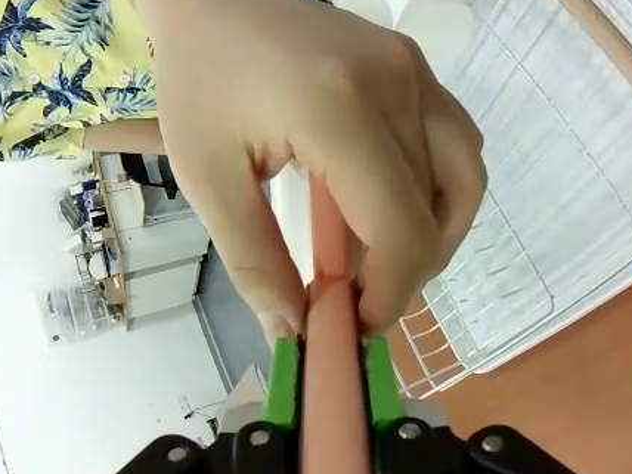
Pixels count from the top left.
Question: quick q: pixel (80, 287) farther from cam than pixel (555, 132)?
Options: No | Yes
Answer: Yes

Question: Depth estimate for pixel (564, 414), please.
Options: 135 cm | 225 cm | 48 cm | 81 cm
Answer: 48 cm

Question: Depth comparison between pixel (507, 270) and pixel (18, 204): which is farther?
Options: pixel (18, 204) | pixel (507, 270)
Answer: pixel (18, 204)

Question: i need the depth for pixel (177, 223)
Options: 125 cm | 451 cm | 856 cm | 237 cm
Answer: 451 cm

